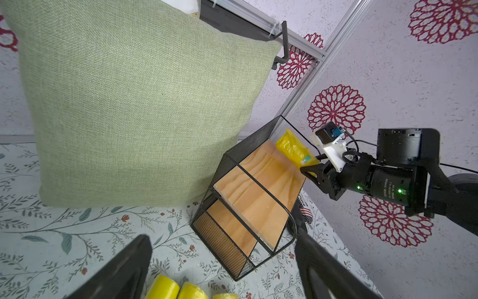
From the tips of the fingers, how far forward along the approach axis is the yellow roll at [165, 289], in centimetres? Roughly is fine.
about 10 centimetres
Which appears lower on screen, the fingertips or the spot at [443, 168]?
the fingertips
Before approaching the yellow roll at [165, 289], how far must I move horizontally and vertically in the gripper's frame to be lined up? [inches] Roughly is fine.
left 4 inches / down 10 inches
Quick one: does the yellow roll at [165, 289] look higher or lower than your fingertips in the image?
lower
